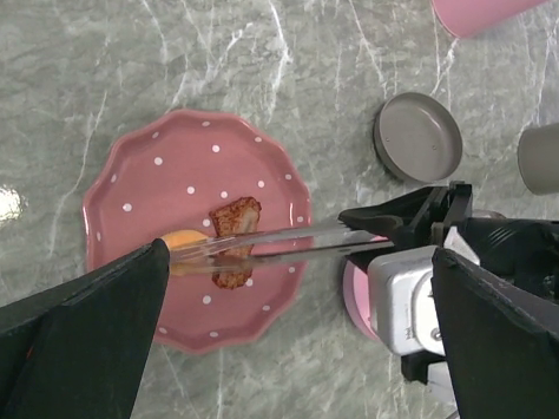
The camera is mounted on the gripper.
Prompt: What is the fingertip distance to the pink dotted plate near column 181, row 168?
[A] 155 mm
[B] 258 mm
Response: B

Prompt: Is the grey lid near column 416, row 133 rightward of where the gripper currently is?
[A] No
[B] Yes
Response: B

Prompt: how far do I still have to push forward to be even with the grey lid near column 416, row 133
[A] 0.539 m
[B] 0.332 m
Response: B

